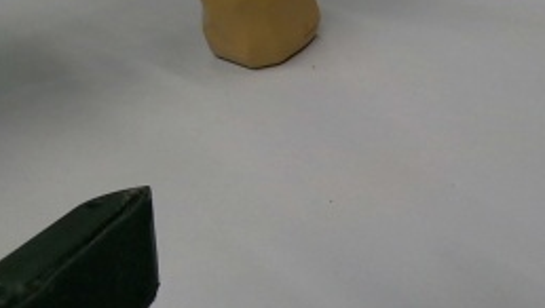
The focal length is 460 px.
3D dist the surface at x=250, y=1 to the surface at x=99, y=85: 12.7 cm
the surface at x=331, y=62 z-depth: 32.1 cm
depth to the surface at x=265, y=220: 22.2 cm
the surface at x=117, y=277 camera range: 8.1 cm
